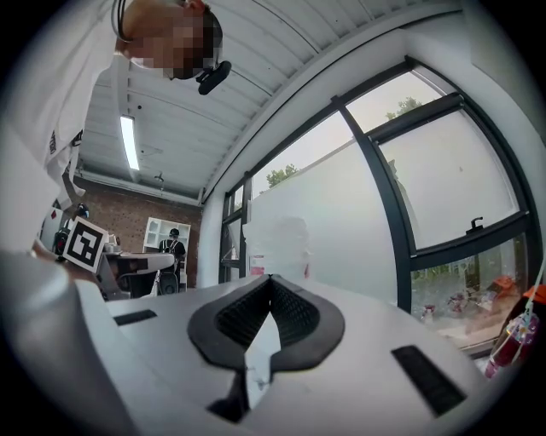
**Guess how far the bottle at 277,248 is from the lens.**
approximately 0.44 meters

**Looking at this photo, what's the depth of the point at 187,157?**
approximately 2.05 meters

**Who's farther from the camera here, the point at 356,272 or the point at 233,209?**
the point at 233,209

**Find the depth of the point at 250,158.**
approximately 1.88 meters

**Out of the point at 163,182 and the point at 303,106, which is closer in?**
the point at 303,106

